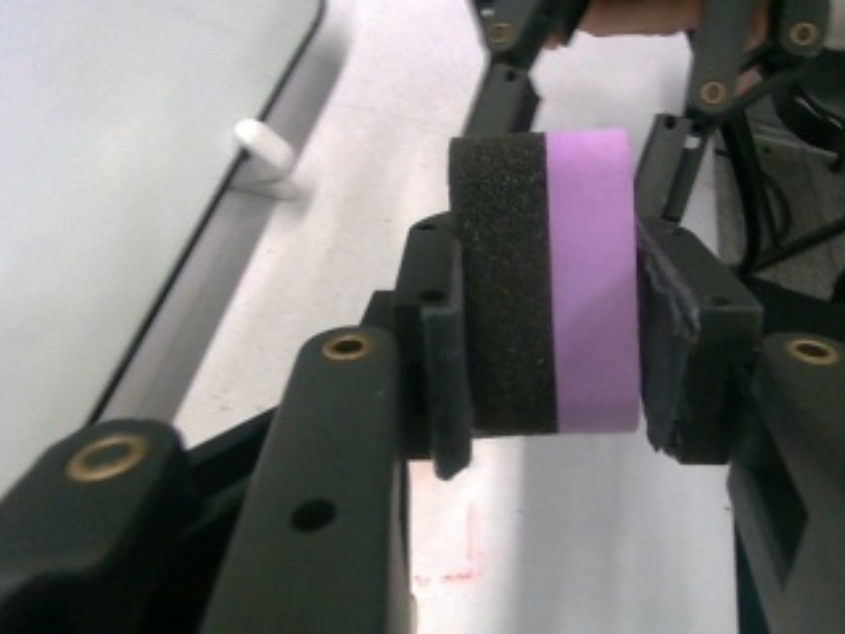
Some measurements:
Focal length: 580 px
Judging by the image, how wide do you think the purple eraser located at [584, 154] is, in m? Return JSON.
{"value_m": 0.015}
